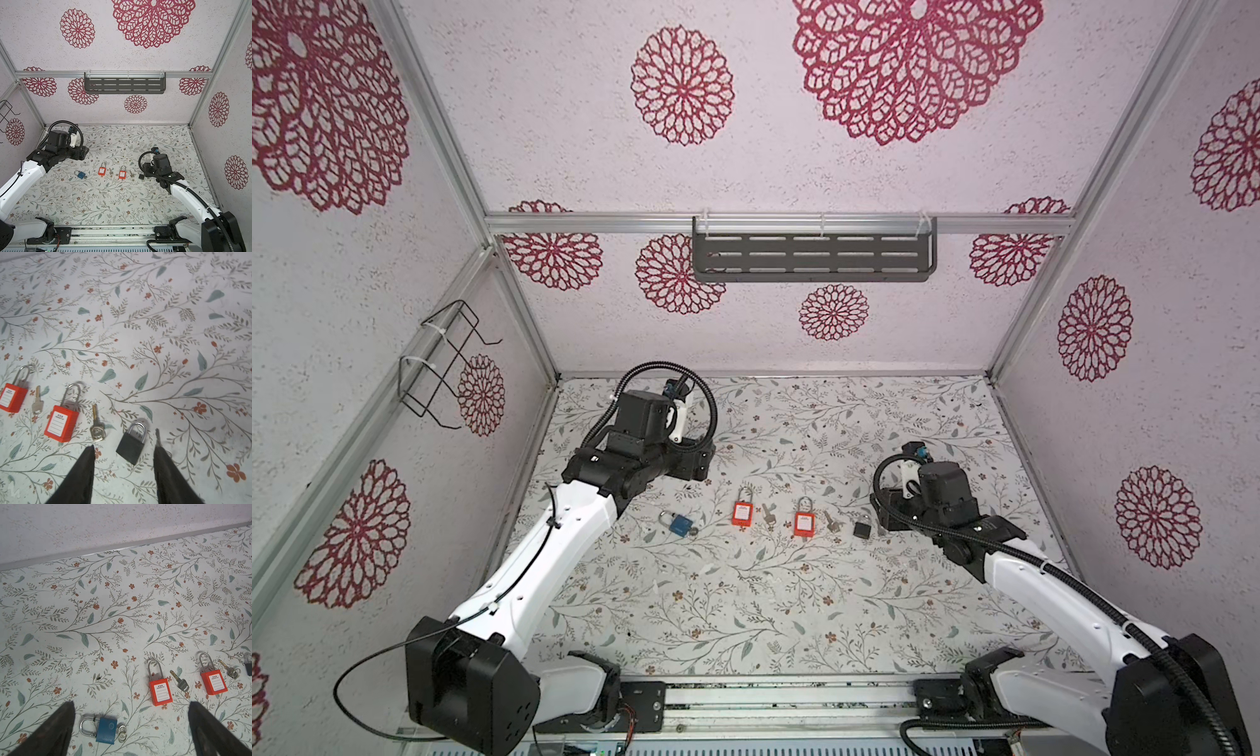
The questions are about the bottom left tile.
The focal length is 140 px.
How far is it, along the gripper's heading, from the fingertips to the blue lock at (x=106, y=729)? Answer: The blue lock at (x=106, y=729): 9.8 cm.
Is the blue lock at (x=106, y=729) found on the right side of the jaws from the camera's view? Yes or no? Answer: no
